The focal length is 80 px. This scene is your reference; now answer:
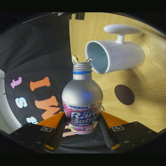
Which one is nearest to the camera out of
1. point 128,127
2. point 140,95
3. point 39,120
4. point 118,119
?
point 128,127

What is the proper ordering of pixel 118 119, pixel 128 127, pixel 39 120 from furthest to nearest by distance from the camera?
pixel 39 120 → pixel 118 119 → pixel 128 127

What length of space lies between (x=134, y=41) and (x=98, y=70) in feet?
0.319

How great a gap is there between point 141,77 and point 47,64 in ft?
2.304

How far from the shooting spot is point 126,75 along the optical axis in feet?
0.498

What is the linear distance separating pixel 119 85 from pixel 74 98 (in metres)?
0.150

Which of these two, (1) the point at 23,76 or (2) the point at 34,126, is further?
(1) the point at 23,76

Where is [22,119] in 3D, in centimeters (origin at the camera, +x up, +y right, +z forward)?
(-46.8, -67.3, 54.4)

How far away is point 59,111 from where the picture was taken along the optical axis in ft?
2.050

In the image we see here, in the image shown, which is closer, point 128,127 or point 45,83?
point 128,127

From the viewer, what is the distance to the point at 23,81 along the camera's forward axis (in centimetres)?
58.1

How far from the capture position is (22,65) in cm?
58.1

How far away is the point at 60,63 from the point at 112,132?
0.693m

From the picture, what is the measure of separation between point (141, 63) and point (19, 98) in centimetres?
91.6

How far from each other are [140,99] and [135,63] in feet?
0.323

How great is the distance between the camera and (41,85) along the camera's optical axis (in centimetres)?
61.1

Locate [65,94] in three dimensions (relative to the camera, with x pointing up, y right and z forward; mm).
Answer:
(-17, -23, 98)

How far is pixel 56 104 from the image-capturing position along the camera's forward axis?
24.64 inches

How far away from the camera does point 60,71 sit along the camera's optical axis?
65.2 cm

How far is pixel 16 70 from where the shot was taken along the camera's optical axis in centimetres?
56.5

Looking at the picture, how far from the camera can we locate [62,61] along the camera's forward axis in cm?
65.5

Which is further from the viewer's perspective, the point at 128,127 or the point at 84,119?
the point at 84,119

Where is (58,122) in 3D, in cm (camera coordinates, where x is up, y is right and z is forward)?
(-6.5, -3.5, 9.0)
